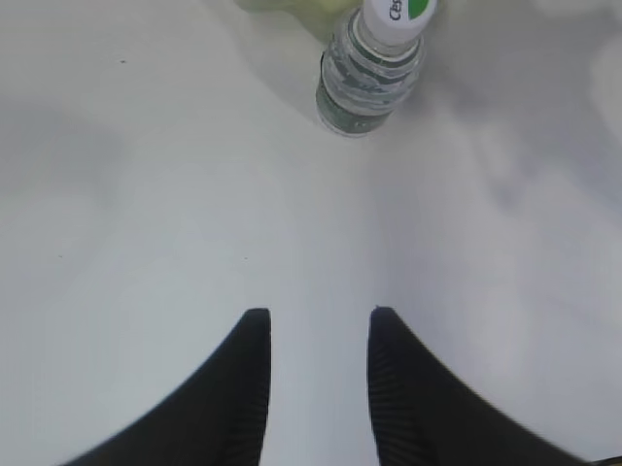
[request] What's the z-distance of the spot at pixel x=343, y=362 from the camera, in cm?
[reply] That's 39 centimetres.
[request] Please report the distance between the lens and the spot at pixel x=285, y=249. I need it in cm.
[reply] Around 39 centimetres.
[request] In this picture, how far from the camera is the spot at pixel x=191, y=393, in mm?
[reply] Somewhere near 80 millimetres.
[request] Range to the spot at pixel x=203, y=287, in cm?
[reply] 38 centimetres, roughly.
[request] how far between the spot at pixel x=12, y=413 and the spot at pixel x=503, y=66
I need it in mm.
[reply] Best guess: 483 millimetres.
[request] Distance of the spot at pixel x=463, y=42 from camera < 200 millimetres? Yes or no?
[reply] no
